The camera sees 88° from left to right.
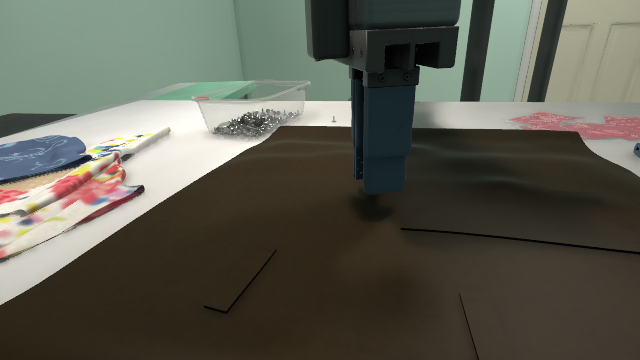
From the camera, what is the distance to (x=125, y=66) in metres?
1.711

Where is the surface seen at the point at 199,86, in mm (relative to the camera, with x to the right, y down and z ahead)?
(-379, -294, 1044)

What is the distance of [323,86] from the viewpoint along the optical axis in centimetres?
281.1

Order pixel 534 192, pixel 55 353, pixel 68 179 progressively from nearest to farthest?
pixel 55 353, pixel 534 192, pixel 68 179

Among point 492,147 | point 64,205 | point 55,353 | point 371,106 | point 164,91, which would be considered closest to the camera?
point 55,353

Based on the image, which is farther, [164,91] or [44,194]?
[164,91]

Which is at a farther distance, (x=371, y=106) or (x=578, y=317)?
(x=371, y=106)

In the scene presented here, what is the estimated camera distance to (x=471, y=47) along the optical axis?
3.312ft

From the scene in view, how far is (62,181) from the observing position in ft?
0.993

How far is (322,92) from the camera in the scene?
283.3 cm

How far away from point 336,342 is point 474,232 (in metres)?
0.113

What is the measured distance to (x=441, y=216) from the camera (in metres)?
0.219

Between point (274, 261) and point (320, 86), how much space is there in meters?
2.761

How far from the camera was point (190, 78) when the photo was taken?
2232 mm

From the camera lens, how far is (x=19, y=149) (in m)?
0.435

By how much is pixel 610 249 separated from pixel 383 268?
12.5cm

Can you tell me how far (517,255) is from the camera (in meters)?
0.182

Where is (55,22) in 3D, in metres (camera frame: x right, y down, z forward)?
(-1.082, -0.644, 1.360)

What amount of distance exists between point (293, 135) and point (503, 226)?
10.84 inches

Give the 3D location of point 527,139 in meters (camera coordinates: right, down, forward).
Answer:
(0.230, -0.045, 0.368)

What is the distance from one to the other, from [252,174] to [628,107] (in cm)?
59.1

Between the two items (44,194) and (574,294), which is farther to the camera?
(44,194)

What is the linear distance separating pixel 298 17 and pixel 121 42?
4.596ft
